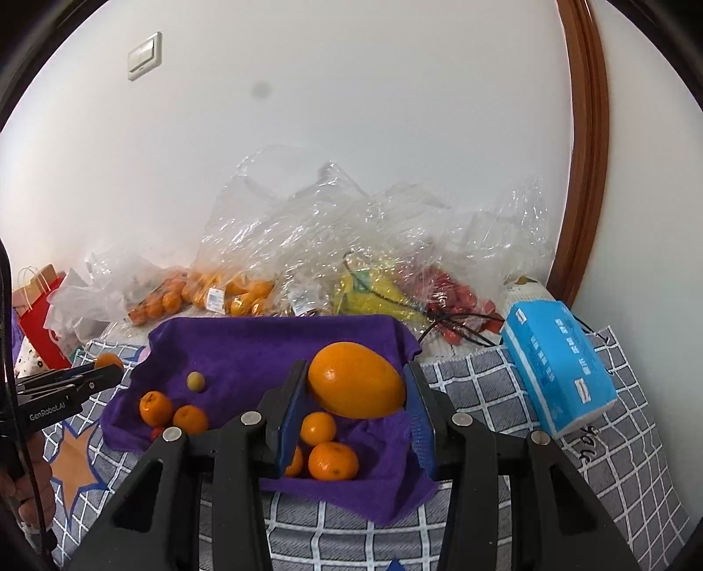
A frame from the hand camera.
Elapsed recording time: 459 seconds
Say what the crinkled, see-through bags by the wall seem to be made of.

They seem to be made of thin, clear plastic.

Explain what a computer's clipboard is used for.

A clipboard temporarily stores copied or cut data so that it can be pasted elsewhere.

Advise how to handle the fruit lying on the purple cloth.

Grip each fruit gently around its sides so that the skin isn't squashed or torn.

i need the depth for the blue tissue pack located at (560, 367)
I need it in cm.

20.2

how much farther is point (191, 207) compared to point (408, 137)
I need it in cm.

5.7

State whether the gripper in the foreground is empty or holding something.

The gripper is holding an orange fruit between its fingers.

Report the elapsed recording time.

The elapsed recording time is 459 seconds.

